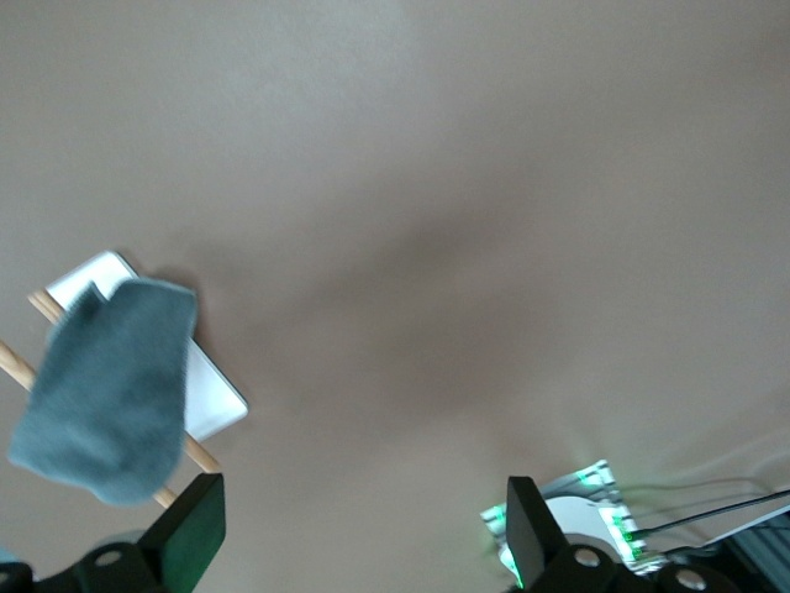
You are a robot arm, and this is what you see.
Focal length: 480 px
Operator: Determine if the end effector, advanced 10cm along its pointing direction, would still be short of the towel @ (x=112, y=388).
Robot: Yes.
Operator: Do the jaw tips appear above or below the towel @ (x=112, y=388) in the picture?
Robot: Below.
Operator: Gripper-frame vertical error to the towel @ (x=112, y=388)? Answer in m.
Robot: down: 0.042
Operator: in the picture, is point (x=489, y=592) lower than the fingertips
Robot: Yes.
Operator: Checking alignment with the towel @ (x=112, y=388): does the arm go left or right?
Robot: left
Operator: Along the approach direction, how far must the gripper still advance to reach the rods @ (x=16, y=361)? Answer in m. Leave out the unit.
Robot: 0.242
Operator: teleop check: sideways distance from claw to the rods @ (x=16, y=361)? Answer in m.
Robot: left: 0.318
